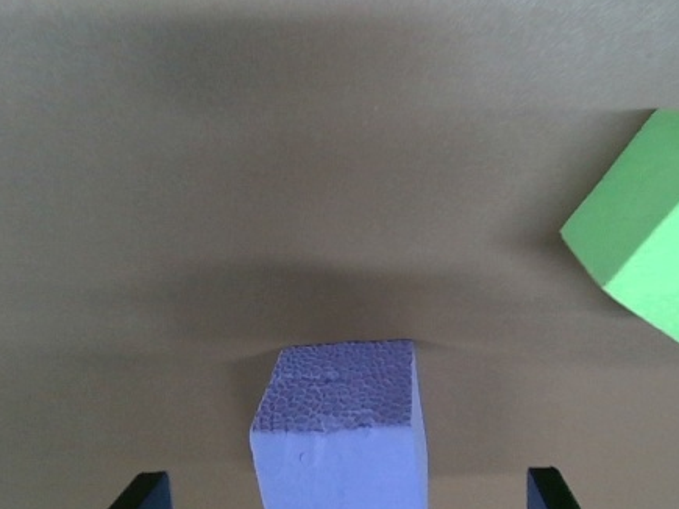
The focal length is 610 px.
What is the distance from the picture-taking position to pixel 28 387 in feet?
0.948

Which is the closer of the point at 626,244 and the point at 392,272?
the point at 626,244

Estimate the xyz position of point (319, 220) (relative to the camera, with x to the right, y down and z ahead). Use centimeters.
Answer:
(-0.8, -1.3, 24.3)

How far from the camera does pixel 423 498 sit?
0.725 ft

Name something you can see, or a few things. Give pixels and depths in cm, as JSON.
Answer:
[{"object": "purple block", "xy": [344, 450], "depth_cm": 20.8}]

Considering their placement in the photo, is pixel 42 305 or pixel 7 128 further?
pixel 42 305

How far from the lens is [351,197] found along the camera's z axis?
23.8 cm

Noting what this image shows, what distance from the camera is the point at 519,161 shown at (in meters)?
0.224

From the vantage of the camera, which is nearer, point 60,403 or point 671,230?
point 671,230

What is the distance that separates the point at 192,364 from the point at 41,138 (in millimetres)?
111

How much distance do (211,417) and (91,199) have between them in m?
0.110

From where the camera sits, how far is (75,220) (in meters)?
0.256

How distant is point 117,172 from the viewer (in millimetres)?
246

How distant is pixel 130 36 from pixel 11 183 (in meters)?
0.080

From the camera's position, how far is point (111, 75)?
233mm

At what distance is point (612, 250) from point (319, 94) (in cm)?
11.7

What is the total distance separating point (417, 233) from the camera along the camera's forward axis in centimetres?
23.9

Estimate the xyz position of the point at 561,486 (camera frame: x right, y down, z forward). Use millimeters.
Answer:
(50, 52, 132)
